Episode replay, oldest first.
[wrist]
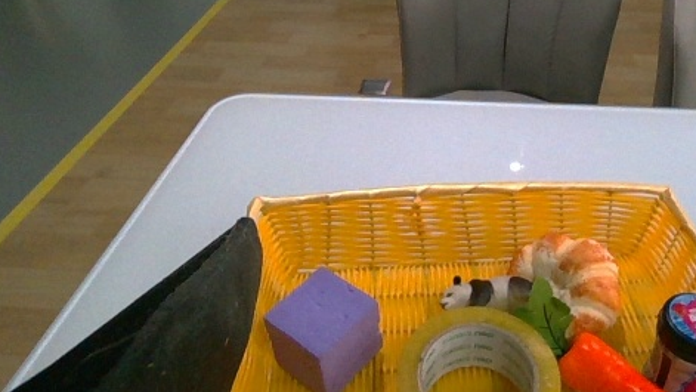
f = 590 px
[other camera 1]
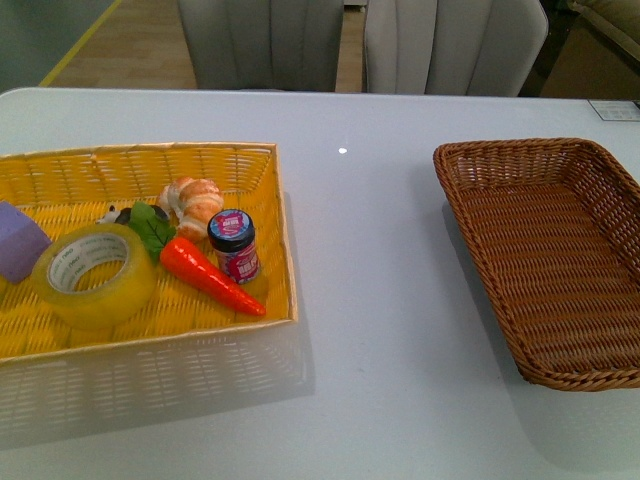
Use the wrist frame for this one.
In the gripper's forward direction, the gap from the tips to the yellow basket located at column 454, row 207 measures 339 mm.
